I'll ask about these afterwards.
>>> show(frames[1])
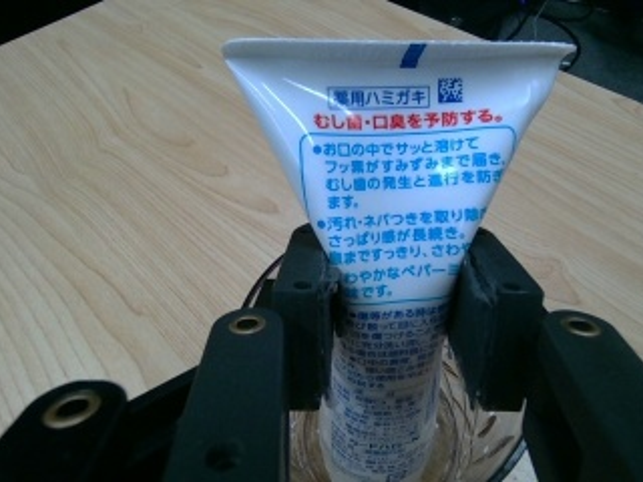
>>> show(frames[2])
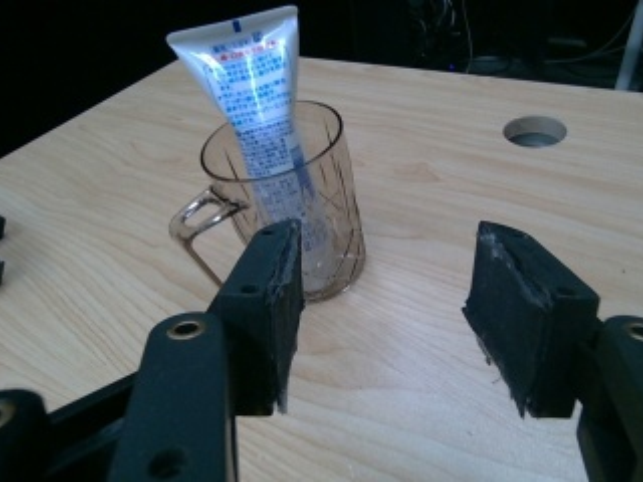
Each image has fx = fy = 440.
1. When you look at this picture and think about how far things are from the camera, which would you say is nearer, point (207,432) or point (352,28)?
Point (207,432).
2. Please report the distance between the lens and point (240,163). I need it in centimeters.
25.4 cm.
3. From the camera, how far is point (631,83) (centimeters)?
139.0 cm.
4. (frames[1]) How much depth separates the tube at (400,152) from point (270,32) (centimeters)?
31.2 cm.
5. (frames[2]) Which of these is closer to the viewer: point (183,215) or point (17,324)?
Point (183,215).
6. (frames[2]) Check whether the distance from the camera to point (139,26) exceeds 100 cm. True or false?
False.
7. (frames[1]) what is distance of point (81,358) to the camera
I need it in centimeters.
22.7 cm.
